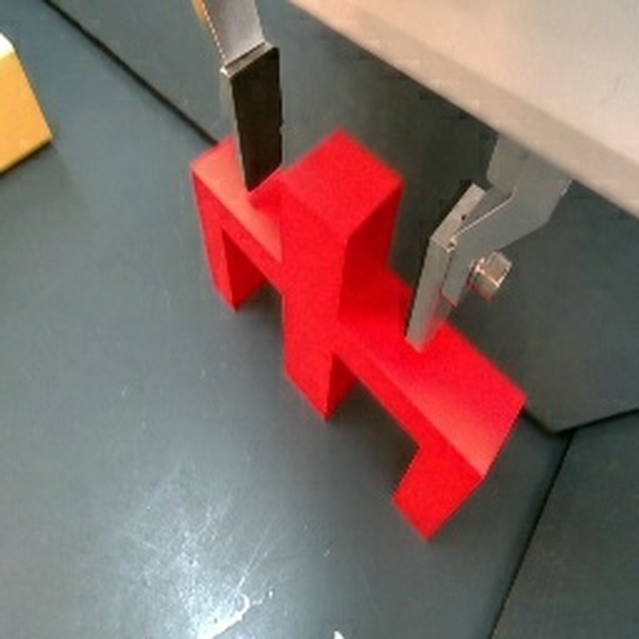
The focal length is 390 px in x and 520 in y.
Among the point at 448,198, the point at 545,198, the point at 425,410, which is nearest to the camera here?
the point at 545,198

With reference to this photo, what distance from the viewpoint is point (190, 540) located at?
173mm

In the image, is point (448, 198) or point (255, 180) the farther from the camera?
point (448, 198)

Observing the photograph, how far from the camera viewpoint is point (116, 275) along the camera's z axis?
235mm

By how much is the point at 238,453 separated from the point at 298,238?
3.70 inches

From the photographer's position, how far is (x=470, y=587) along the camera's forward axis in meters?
0.169

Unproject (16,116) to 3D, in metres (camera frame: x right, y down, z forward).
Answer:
(-0.200, -0.103, 0.261)

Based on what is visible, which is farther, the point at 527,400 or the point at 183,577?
the point at 527,400

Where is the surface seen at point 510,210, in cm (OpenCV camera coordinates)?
(4.8, -2.0, 9.4)

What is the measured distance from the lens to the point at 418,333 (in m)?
0.133

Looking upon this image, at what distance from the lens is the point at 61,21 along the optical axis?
360mm

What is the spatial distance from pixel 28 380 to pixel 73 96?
198 millimetres

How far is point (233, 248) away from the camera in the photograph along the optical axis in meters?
0.201

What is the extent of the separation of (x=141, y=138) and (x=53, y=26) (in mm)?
162

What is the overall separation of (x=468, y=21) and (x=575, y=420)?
176mm

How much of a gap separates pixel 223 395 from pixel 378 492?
0.086 m

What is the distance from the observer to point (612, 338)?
0.587 feet

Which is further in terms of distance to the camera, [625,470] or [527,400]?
[527,400]

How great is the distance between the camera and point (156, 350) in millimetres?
214

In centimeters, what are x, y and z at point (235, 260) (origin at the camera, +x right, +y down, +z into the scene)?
(-4.1, -2.3, 20.7)

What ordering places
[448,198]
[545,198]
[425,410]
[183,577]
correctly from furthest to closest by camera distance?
[448,198]
[183,577]
[425,410]
[545,198]

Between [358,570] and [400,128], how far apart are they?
173mm

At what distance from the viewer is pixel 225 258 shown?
0.660 ft
